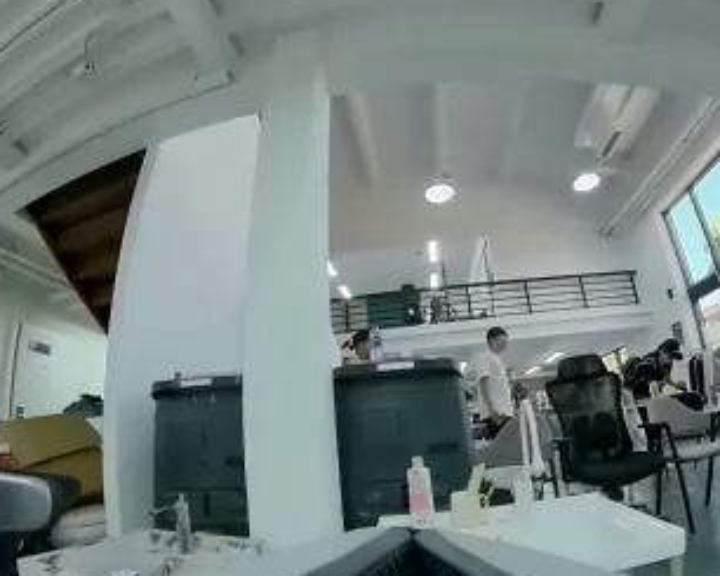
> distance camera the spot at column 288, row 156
51 inches
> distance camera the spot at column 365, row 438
45 inches
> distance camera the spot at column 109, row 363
55 inches
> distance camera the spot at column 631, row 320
207 inches
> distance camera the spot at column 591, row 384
75 inches
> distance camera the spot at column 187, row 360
68 inches
